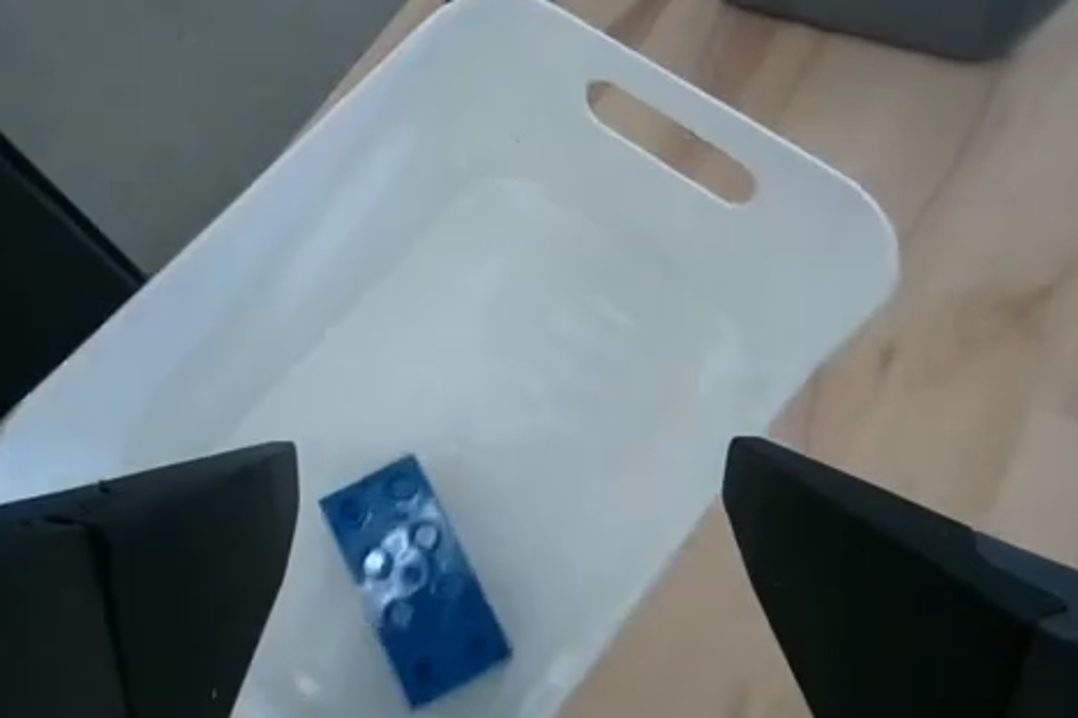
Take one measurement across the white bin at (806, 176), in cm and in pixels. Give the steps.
Physical size: about 16.5 cm
Edges: (245, 189), (666, 567)
Size in the image = sqrt((666 - 245)^2 + (567 - 189)^2) = 566 px
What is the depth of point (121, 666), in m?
0.061
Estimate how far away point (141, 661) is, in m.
0.064
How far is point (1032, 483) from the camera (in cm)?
22.9
